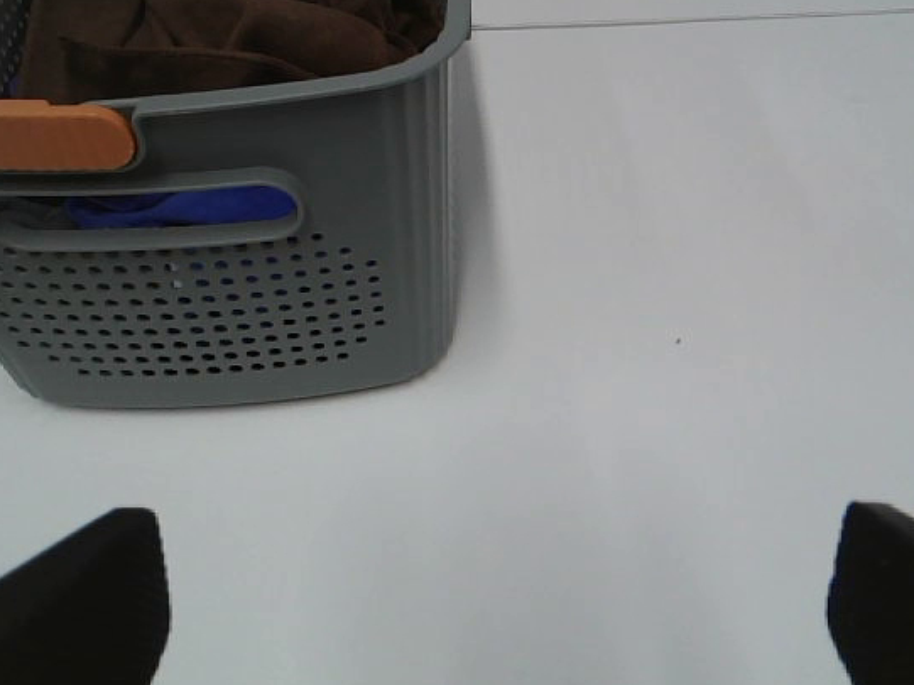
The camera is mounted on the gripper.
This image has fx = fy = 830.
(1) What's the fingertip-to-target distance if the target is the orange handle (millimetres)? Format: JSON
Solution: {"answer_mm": 253}
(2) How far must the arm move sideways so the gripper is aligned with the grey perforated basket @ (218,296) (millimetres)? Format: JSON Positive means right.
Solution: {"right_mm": -121}
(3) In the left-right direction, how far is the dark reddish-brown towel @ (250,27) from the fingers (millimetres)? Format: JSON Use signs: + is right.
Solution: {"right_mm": -136}
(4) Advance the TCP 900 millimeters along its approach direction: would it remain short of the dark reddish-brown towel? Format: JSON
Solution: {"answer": false}
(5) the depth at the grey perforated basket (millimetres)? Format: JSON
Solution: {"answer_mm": 371}
